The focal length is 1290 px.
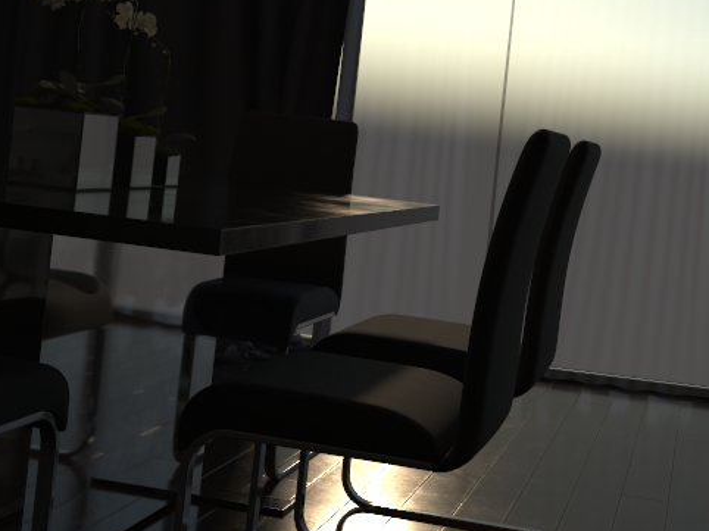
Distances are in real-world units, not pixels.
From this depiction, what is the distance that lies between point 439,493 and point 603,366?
202cm

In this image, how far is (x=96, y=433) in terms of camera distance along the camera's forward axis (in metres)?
2.70

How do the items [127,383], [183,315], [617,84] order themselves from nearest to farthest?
[127,383], [183,315], [617,84]

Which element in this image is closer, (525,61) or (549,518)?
(549,518)

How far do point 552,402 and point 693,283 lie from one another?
85 cm

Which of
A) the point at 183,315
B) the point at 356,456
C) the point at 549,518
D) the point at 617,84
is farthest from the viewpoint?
the point at 617,84

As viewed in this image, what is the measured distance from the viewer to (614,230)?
17.4 feet

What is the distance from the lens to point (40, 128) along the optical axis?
248cm

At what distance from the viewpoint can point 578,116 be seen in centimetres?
533

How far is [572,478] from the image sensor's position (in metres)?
3.81

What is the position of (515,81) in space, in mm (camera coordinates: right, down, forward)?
(671, -764, 5318)

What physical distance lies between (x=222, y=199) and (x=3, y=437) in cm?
64

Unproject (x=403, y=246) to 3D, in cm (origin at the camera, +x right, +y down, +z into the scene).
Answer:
(21, -8, 549)

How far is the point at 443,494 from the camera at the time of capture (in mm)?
3501

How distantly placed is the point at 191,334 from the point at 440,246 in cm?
242

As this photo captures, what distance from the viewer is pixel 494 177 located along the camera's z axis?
5365 mm

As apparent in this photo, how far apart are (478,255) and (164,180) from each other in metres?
2.65

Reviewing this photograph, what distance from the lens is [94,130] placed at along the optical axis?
2503mm

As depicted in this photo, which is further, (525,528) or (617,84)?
(617,84)

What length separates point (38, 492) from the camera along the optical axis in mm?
2294

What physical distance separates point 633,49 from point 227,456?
8.45 feet

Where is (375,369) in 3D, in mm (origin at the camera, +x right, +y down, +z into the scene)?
(41, 193, 2451)
